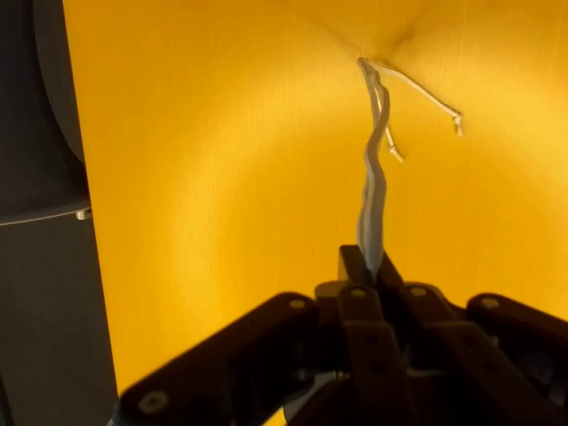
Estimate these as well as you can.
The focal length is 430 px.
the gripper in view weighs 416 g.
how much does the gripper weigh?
the gripper weighs 416 g.
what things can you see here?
a gripper, a cord, a flat surface
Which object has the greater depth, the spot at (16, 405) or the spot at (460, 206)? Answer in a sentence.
The spot at (16, 405), it's more distant.
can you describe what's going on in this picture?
a black gripper is over a yellow-orange surface with a greyish strip of cord at its tip, and two thin pale strands with knotted ends stick out at the far end.
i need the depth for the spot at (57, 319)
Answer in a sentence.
I'd say 2588 millimeters.
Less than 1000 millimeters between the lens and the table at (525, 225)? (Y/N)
Y
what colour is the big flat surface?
yellow-orange
